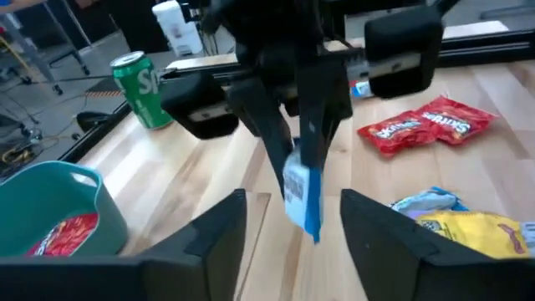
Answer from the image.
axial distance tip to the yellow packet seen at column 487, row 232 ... 2.7 inches.
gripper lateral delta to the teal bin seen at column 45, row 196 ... 11.2 inches to the left.
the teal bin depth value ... 12.8 inches.
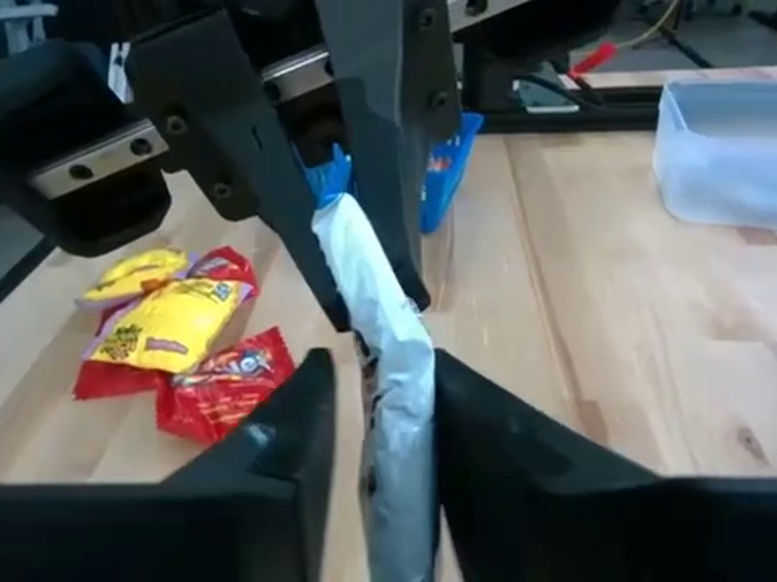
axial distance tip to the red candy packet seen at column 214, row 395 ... 5.2 inches.
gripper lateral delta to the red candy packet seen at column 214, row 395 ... 2.9 inches to the left.
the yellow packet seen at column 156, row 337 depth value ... 11.4 inches.
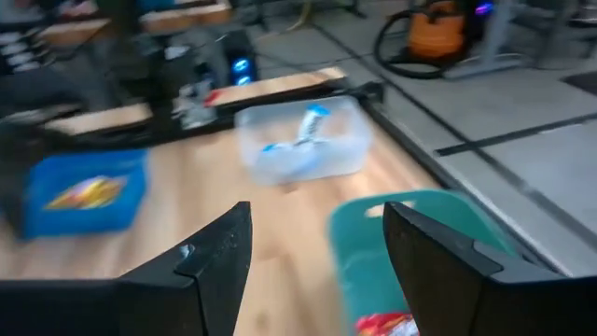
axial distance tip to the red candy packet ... 4.3 inches.
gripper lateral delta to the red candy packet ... 3.0 inches to the right.
